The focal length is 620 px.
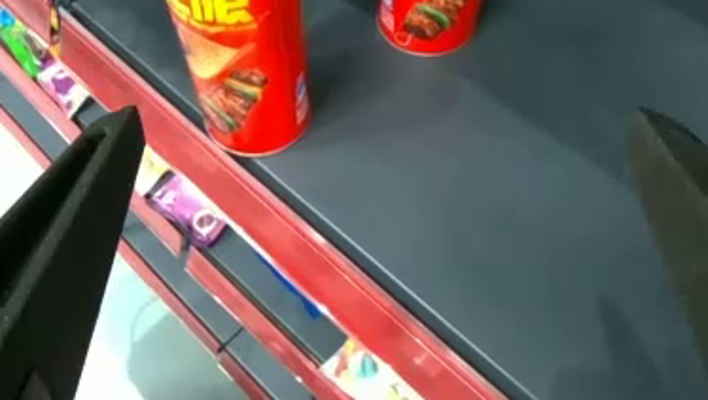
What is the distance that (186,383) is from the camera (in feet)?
3.903

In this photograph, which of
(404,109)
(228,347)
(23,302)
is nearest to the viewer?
(23,302)

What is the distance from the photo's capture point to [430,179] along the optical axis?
365 millimetres

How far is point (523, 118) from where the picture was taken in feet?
1.271

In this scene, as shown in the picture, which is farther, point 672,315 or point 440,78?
point 440,78

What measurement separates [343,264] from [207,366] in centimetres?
94.0

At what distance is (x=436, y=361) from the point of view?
325 mm

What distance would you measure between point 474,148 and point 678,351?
5.84 inches

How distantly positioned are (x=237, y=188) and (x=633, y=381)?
0.768ft

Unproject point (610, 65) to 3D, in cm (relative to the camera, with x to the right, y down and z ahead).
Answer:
(16.8, -8.9, 41.0)

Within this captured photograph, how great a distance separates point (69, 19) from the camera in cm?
43.0

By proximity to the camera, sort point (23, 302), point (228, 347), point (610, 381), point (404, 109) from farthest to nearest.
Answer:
point (228, 347), point (404, 109), point (610, 381), point (23, 302)

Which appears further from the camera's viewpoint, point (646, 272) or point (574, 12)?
point (574, 12)

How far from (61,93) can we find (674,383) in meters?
0.860

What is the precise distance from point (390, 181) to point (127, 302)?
3.422ft

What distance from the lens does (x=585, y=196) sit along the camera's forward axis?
14.23 inches

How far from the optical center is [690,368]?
31.7 centimetres

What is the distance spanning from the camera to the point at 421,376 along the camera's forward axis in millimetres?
336

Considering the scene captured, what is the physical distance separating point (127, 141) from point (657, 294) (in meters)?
0.303

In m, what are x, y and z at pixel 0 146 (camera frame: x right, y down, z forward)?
(-0.838, -0.125, 1.430)

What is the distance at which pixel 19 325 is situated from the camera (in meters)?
0.076

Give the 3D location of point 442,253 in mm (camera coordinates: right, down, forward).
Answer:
(47, 29, 343)

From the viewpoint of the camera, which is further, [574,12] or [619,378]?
[574,12]
